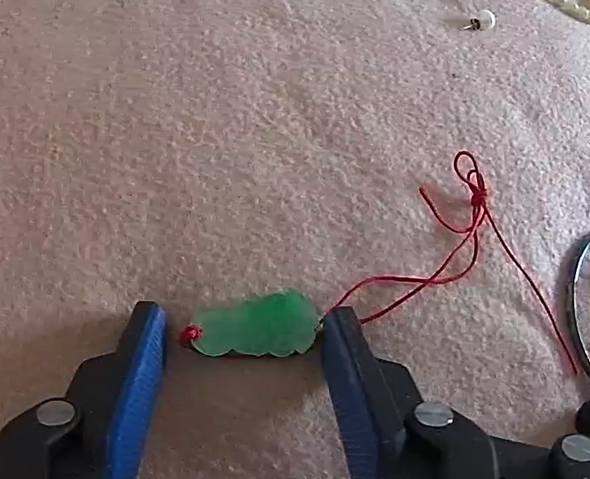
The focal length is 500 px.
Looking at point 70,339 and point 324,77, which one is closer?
point 70,339

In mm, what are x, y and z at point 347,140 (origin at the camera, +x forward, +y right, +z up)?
(154, 17, 30)

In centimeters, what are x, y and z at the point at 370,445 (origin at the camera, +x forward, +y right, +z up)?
(7.7, 1.3, -3.4)

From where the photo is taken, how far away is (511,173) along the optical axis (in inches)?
6.45

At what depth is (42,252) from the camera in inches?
4.73

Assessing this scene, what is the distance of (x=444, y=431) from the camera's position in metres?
0.07

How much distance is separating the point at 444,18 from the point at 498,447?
0.18m

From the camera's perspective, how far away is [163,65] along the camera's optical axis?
151mm

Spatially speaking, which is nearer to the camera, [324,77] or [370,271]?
[370,271]

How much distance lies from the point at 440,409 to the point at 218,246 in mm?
73

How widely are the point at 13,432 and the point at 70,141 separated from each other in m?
0.09

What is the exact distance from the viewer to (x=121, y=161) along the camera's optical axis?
0.14 meters

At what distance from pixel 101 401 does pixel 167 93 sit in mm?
100

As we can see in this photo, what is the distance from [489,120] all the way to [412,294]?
7.8cm

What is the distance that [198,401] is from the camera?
0.12 m

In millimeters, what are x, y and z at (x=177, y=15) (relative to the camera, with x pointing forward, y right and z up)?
(162, -40, 79)

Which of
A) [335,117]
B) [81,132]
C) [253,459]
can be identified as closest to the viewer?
[253,459]

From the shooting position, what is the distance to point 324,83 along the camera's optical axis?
16.1 cm

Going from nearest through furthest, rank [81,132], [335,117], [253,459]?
[253,459]
[81,132]
[335,117]

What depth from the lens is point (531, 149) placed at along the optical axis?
0.17m

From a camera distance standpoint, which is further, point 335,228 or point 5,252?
point 335,228

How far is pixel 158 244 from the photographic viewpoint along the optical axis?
0.13 m

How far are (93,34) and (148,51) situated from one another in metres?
0.02
